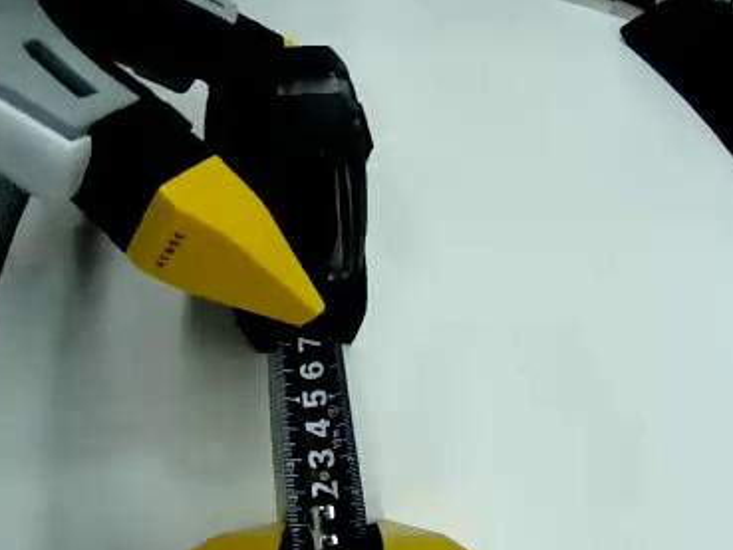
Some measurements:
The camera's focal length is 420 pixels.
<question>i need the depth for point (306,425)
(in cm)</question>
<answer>Approx. 12.1 centimetres.</answer>
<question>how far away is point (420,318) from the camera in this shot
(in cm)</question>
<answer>Approx. 16.1 centimetres.</answer>
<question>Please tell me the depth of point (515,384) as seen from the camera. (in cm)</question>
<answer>Approx. 14.9 centimetres.</answer>
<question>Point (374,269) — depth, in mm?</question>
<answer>Approx. 173 millimetres.</answer>
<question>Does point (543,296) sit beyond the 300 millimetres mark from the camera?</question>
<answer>No.</answer>
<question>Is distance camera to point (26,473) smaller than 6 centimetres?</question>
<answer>No.</answer>
